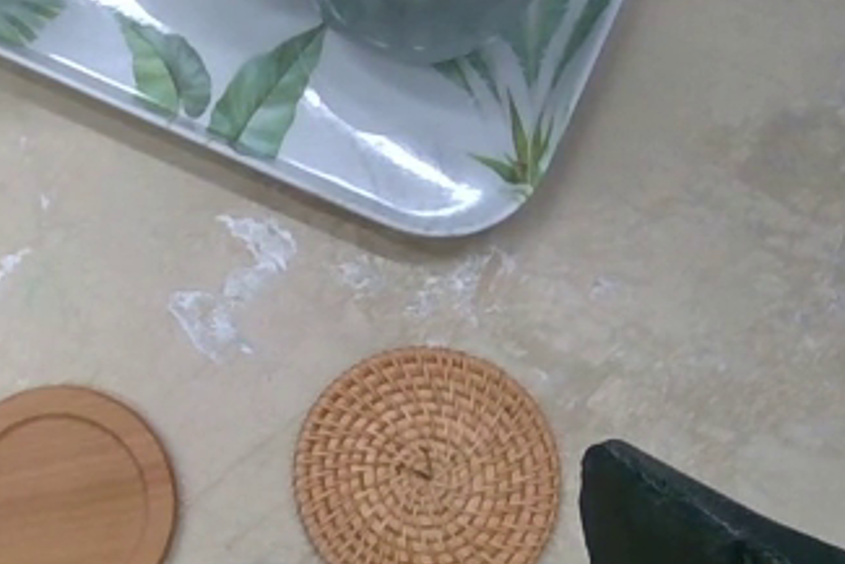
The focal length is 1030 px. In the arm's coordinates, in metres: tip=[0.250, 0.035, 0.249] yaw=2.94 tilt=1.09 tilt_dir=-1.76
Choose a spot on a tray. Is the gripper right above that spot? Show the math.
Tray: at (196, 37)
Spot straight below the gripper: (292, 516)
Error right in the image ≈ -0.038 m
Error up in the image ≈ 0.190 m
Image right, in the arm's axes = (cos(yaw), sin(yaw)) = (cos(2.94), sin(2.94)) = (-0.980, 0.200)
Image up, in the arm's axes = (-sin(yaw), cos(yaw)) = (-0.200, -0.980)
Move = error right × image right + error up × image up = -0.038 × (-0.980, 0.200) + 0.190 × (-0.200, -0.980) = (-0.001, -0.194) m
New position = tip + move = (0.250, 0.035) + (-0.001, -0.194) = (0.249, -0.159) m
Distance to move = √((-0.001)² + (-0.194)²) = 0.194 m
Lined up (within 0.02 m)? 0.194 ≥ 0.02, so no
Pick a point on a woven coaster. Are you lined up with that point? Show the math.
Woven coaster: at (427, 456)
Spot straight below the gripper: (292, 516)
Error right in the image ≈ 0.051 m
Error up in the image ≈ 0.023 m
Image right, in the arm's axes = (cos(yaw), sin(yaw)) = (cos(2.94), sin(2.94)) = (-0.980, 0.200)
Image up, in the arm's axes = (-sin(yaw), cos(yaw)) = (-0.200, -0.980)
Move = error right × image right + error up × image up = 0.051 × (-0.980, 0.200) + 0.023 × (-0.200, -0.980) = (-0.055, -0.012) m
New position = tip + move = (0.250, 0.035) + (-0.055, -0.012) = (0.195, 0.023) m
Distance to move = √((-0.055)² + (-0.012)²) = 0.056 m
Lined up (within 0.02 m)? 0.056 ≥ 0.02, so no
